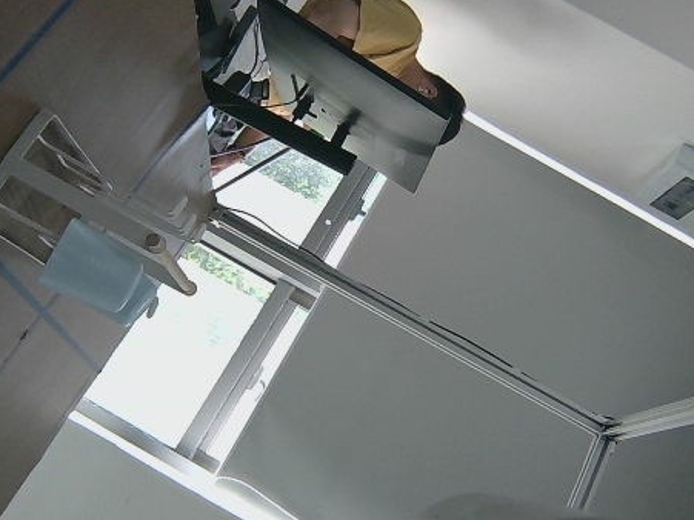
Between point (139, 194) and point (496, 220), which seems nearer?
point (139, 194)

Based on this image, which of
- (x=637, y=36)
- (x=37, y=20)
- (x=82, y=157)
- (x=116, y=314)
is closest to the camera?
(x=37, y=20)

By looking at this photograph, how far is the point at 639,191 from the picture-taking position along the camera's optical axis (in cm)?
274.3

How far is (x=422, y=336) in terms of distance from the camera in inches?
56.36

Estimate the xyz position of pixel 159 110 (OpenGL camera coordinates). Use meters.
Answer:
(-0.254, 0.202, -0.975)

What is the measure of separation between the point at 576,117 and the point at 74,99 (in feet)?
7.365

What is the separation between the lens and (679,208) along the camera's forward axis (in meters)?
2.671

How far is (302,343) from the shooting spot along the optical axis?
8.789 ft

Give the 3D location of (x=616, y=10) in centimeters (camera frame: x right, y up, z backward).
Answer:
(82.2, 76.3, -222.4)

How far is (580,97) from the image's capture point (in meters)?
2.560

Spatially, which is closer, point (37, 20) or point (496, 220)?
point (37, 20)

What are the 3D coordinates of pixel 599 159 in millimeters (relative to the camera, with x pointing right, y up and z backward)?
(978, 390, -2804)

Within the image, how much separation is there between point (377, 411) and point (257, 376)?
49.8 cm

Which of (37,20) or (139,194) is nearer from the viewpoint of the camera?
(37,20)

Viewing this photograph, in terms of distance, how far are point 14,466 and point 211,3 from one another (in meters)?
0.800

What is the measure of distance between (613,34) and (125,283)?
1.987 metres

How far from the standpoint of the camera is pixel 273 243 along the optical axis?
143.4cm

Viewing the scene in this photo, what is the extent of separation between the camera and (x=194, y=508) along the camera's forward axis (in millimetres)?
2344

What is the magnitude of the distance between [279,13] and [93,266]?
19.51 inches

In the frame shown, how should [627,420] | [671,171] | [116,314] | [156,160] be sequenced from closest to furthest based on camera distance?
[116,314] < [156,160] < [627,420] < [671,171]

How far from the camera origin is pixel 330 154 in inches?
48.83

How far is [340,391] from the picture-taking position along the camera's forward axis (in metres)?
2.632

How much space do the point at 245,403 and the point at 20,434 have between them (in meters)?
1.655
